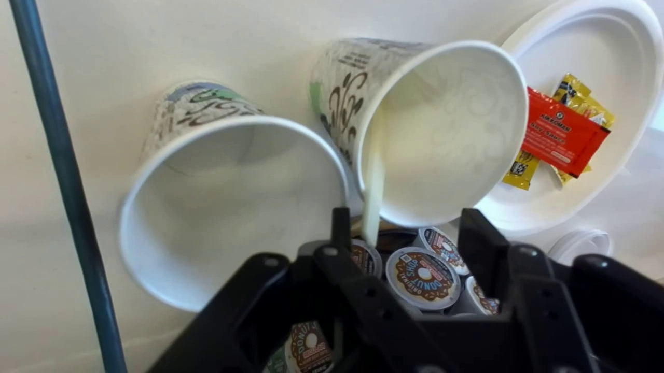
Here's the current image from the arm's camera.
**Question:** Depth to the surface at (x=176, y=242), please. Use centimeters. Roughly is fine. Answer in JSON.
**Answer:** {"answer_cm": 18}

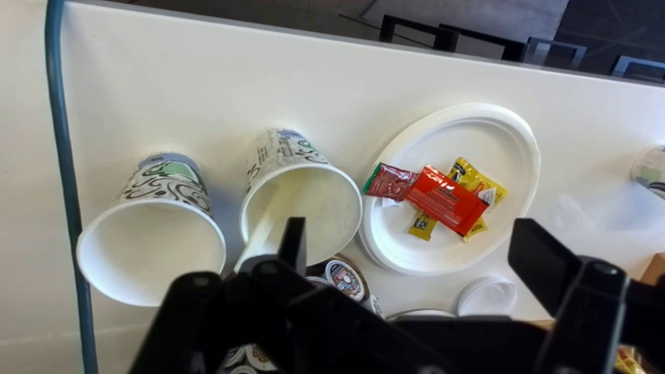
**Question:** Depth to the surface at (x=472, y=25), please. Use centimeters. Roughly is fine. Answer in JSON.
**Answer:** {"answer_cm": 128}

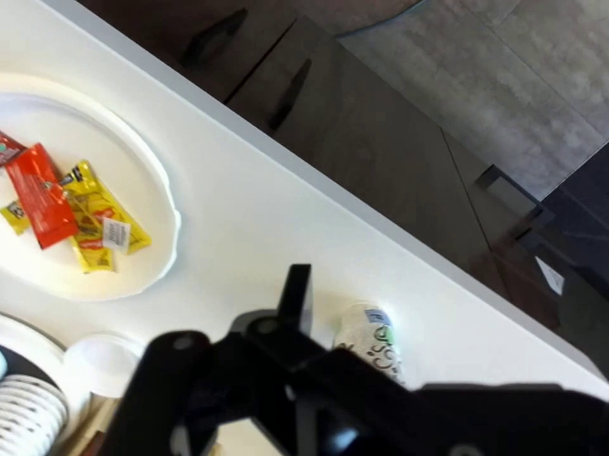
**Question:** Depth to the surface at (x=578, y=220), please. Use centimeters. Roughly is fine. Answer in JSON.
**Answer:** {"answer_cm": 136}

